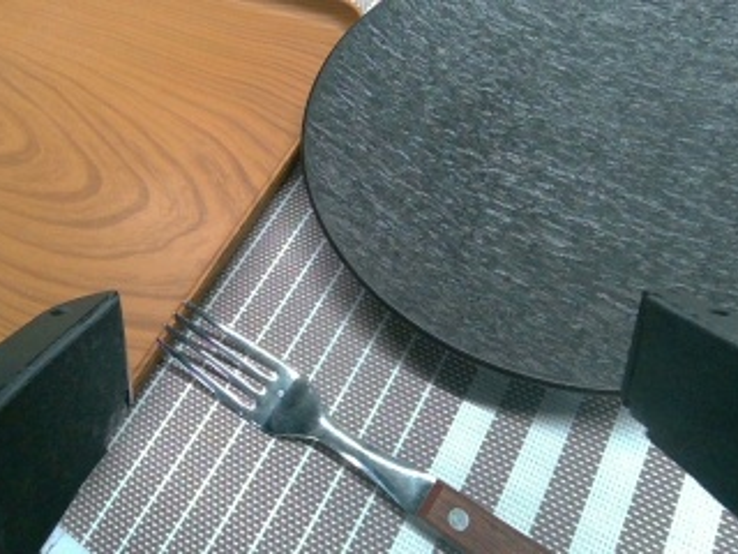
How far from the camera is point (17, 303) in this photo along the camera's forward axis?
0.20 metres

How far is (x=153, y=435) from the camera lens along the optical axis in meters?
0.17

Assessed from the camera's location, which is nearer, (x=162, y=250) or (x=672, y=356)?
(x=672, y=356)

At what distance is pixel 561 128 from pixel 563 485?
0.440 feet

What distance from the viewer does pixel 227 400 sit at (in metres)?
0.18

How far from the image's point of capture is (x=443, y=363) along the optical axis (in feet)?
0.59

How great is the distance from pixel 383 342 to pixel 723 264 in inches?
4.57

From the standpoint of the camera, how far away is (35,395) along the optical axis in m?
0.06

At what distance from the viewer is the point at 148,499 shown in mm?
164

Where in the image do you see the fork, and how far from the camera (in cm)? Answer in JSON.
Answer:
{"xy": [321, 425], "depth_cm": 17.0}

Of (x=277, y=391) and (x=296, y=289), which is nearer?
(x=277, y=391)

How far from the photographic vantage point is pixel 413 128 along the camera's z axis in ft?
0.68

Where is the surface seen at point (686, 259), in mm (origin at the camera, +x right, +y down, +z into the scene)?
(107, -6, 178)

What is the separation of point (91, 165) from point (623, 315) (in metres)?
0.23

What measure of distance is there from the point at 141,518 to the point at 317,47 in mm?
223

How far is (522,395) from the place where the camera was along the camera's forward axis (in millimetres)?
175

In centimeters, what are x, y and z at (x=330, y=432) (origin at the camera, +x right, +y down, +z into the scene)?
(-1.3, 5.3, 16.9)

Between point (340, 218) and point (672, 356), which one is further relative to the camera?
point (340, 218)
